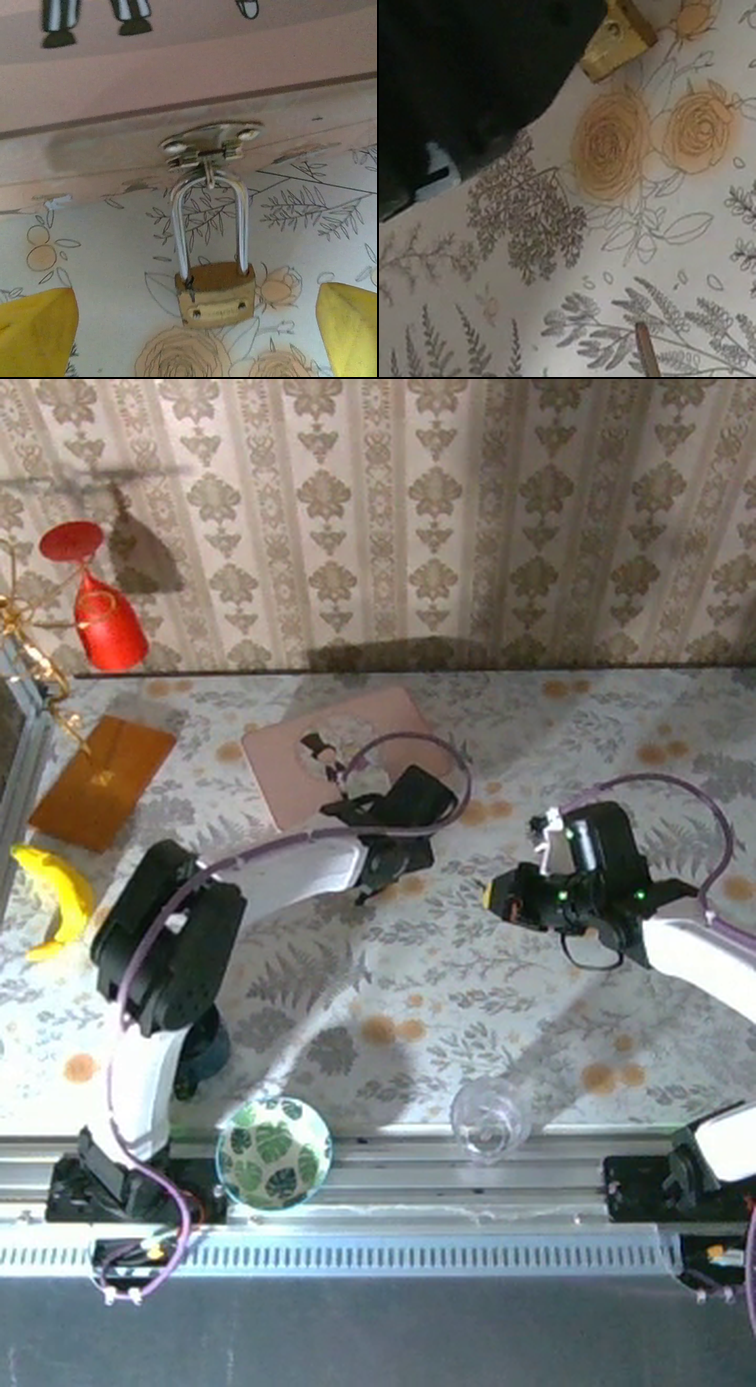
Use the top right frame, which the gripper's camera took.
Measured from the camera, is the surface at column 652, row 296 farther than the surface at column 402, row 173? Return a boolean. True
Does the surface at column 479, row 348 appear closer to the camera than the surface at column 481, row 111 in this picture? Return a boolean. False
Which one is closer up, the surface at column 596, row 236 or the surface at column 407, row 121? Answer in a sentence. For the surface at column 596, row 236 versus the surface at column 407, row 121, closer to the camera is the surface at column 407, row 121.
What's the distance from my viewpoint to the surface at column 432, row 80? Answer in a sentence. The surface at column 432, row 80 sits 0.137 metres from the camera.
